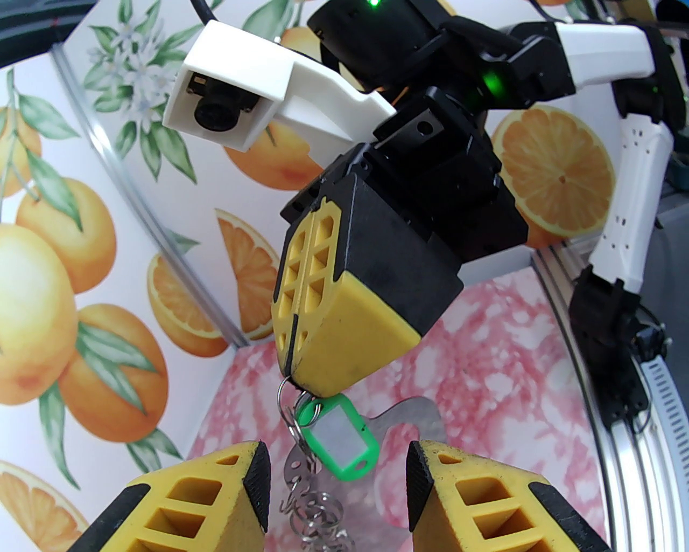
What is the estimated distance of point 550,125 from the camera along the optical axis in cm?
50.3

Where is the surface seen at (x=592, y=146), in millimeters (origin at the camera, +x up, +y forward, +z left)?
(238, 498, -468)

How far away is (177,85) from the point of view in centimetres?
10.6

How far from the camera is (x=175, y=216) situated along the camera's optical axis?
2.438 ft

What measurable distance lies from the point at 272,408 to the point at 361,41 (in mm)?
623

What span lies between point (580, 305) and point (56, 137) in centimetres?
94.8

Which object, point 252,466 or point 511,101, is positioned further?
point 511,101

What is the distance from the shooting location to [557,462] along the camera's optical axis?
316mm

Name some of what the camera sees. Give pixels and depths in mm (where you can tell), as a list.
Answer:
- bright green key tag (336,436): 118 mm
- keyring (311,503)

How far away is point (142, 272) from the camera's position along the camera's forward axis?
0.709m

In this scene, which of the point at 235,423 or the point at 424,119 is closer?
the point at 424,119

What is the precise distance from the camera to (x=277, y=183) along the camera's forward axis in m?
0.666

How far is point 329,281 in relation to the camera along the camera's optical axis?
10.9cm

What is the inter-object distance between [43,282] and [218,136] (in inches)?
23.26

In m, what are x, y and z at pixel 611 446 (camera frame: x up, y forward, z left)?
(-0.198, 0.288, -0.322)

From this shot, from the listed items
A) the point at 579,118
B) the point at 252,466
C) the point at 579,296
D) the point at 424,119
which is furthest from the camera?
the point at 579,118

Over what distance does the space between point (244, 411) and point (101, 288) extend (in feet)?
1.240

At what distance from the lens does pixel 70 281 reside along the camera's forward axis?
0.533 meters
